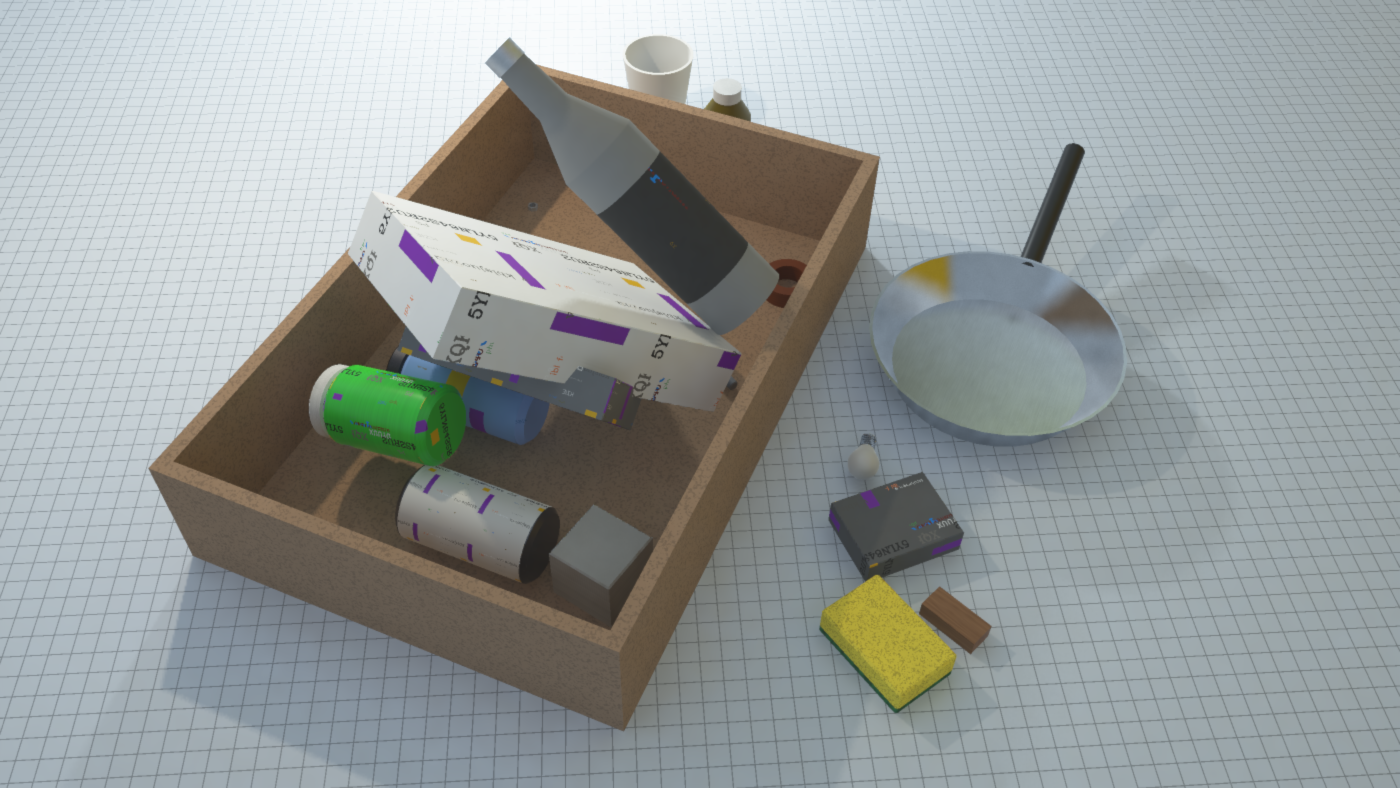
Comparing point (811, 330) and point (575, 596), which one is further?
point (811, 330)

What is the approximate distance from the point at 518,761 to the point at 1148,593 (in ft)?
1.75

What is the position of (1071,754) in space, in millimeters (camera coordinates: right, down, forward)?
(282, 273, 948)

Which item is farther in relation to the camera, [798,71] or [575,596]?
[798,71]

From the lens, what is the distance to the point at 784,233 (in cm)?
132.9

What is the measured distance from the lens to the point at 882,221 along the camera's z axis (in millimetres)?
1349

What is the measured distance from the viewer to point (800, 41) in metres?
1.57

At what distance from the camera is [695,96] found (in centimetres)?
149.3

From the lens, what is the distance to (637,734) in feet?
3.12

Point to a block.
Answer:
(599,563)

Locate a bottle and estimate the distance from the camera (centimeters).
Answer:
(643, 198), 103.0 centimeters

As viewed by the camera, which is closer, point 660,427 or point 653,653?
point 653,653

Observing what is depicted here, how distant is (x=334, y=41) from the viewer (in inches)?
61.21

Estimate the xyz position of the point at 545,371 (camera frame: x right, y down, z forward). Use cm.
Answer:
(-12.1, -1.8, 98.1)

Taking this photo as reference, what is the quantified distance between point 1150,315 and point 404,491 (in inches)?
29.69

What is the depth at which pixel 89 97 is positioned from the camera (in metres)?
1.47

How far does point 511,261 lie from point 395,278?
3.83 inches

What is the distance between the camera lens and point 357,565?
3.063 feet

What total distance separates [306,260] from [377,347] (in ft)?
0.52
